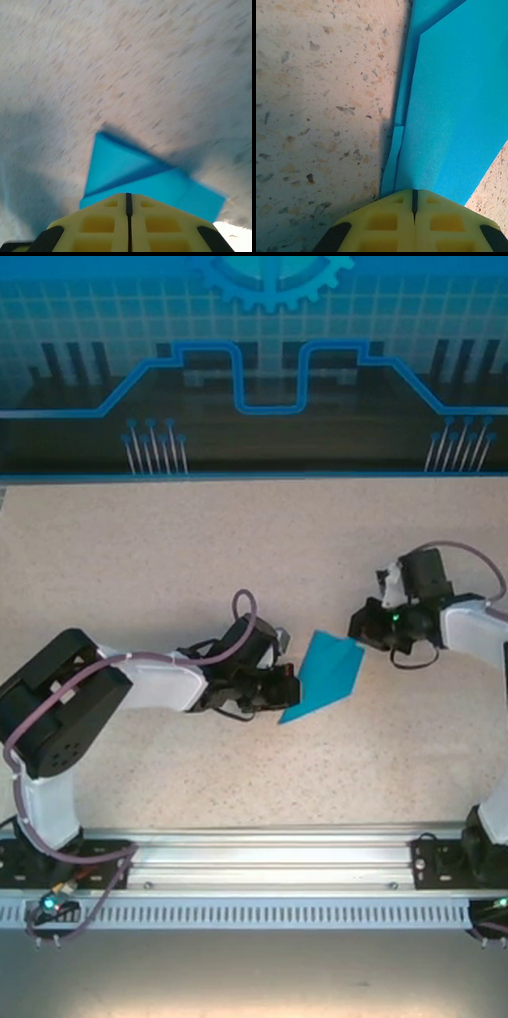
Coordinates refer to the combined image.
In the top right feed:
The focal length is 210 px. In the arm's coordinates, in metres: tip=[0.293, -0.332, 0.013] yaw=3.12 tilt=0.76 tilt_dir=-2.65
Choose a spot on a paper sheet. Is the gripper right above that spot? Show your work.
Paper sheet: at (464, 105)
Spot straight below the gripper: (410, 198)
Error right in the image: about 0.034 m
Error up in the image: about 0.042 m
Image right, in the arm's axes = (cos(yaw), sin(yaw)) = (cos(3.12), sin(3.12)) = (-1.000, 0.022)
Image up, in the arm's axes = (-sin(yaw), cos(yaw)) = (-0.022, -1.000)
Move = error right * image right + error up * image up = 0.034 * (-1.000, 0.022) + 0.042 * (-0.022, -1.000) = (-0.035, -0.041) m
New position = tip + move = (0.293, -0.332) + (-0.035, -0.041) = (0.258, -0.373) m
Distance to move = sqrt((-0.035)^2 + (-0.041)^2) = 0.054 m
Lined up (within 0.02 m)? 0.054 >= 0.02, so no
